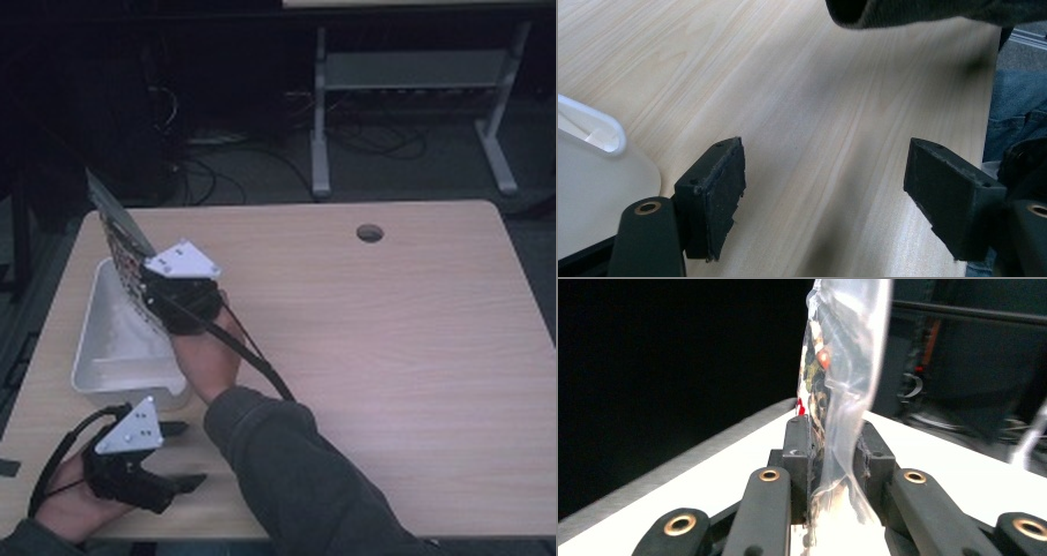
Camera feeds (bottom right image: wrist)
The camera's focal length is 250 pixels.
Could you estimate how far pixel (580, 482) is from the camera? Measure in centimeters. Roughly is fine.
Roughly 77 centimeters from the viewpoint.
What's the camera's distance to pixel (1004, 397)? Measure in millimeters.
Estimated at 1182 millimeters.
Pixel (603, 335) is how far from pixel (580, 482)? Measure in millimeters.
It's about 462 millimeters.
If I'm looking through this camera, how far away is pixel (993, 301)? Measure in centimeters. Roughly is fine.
109 centimeters, roughly.
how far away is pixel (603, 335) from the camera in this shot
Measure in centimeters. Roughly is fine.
About 67 centimeters.
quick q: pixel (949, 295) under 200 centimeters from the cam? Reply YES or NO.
YES
